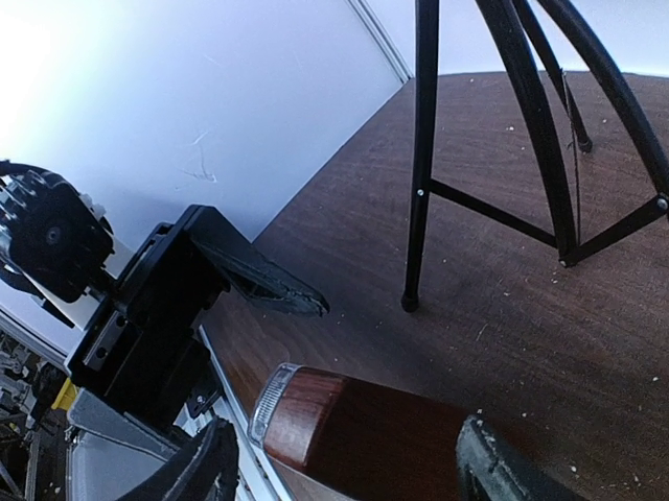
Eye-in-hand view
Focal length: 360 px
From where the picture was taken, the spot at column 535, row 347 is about 10.2 inches away.
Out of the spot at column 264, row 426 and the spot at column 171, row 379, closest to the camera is the spot at column 264, row 426.
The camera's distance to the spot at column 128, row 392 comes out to 6.0 inches.
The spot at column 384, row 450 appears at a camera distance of 4.5 inches.
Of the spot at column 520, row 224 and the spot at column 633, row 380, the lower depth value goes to the spot at column 633, row 380.
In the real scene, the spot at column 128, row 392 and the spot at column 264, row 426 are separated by 3.6 inches, point to point.
